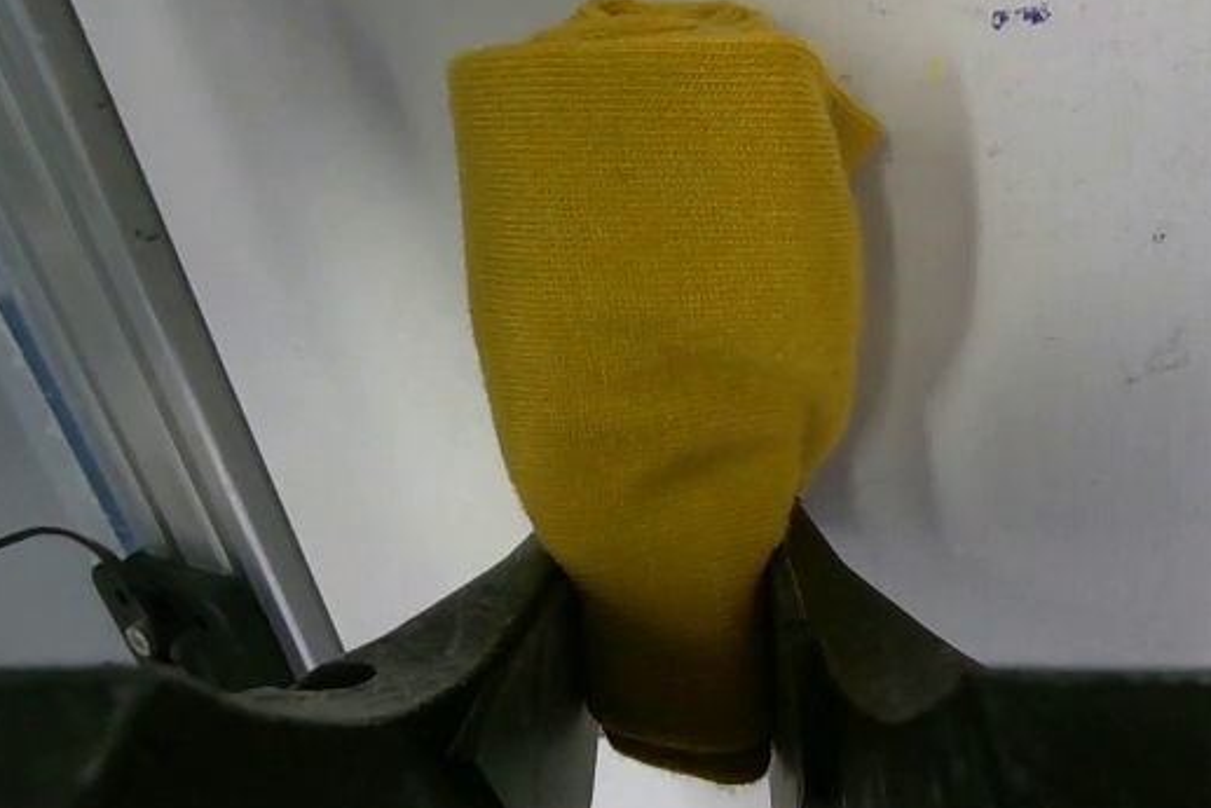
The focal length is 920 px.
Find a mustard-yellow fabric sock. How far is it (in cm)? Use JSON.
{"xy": [659, 153], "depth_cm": 9.3}
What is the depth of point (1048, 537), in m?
0.130
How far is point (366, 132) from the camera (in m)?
0.157
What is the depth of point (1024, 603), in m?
0.136
